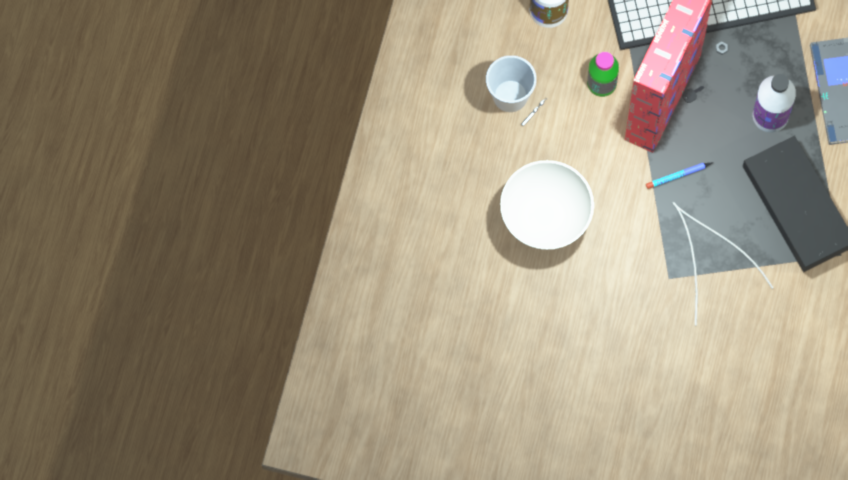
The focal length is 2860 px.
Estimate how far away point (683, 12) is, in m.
4.781
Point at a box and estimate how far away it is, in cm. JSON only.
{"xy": [666, 71], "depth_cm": 475.0}
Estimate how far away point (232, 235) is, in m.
5.652
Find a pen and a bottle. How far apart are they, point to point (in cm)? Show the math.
Pen: at (677, 175), depth ≈ 500.0 cm
Bottle: at (774, 103), depth ≈ 491.4 cm
Difference across the image ≈ 20.0 cm
Depth difference = 500.0 − 491.4 = 8.6 cm
Distance = √(difference across the image² + depth difference²) = √(20.0² + 8.6²) = 21.8 cm
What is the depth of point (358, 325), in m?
4.938
